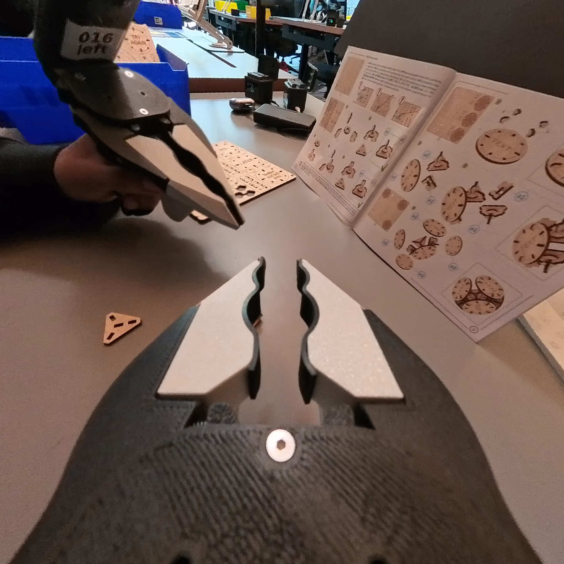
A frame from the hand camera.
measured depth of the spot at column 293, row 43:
3467 mm
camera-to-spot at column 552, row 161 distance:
173 mm
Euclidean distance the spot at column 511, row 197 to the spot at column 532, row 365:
145 mm
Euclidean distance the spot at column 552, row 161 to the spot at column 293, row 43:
4740 mm
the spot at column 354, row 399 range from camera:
63 mm
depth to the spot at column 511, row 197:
192 mm
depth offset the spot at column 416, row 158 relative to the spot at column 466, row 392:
59 mm
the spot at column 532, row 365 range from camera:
206 mm
